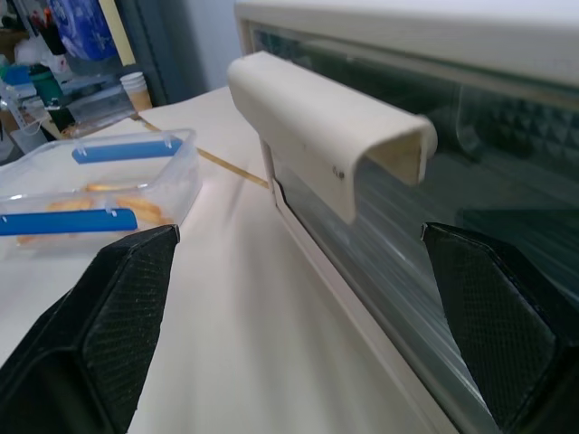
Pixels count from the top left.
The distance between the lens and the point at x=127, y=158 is 421 millimetres.
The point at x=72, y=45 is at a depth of 1112 millimetres.
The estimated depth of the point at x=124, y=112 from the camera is 1111 millimetres.
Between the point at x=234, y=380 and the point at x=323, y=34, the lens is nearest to the point at x=323, y=34.
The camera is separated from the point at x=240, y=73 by 167 millimetres.
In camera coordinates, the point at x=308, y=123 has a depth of 113 millimetres.
